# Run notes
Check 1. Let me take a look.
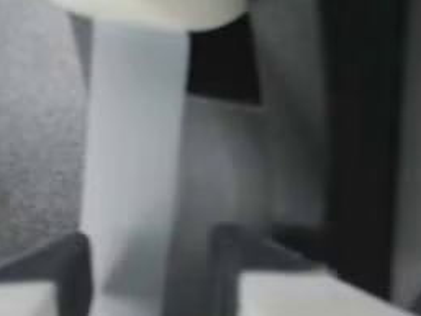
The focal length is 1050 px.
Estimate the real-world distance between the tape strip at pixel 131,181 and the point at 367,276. about 41 millimetres
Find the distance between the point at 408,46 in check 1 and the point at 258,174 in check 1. about 29 millimetres
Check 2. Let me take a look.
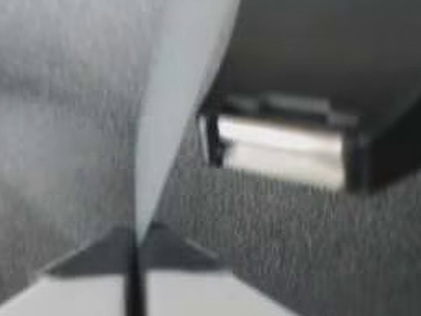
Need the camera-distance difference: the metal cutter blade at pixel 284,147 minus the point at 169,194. about -116 millimetres
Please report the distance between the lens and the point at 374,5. about 162 millimetres
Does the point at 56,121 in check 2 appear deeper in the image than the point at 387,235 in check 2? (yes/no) yes
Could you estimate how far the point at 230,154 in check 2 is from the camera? about 178 millimetres
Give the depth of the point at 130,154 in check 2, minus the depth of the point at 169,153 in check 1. 137 millimetres
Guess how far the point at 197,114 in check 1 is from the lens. about 167 millimetres
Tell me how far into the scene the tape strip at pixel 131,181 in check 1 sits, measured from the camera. about 160 millimetres
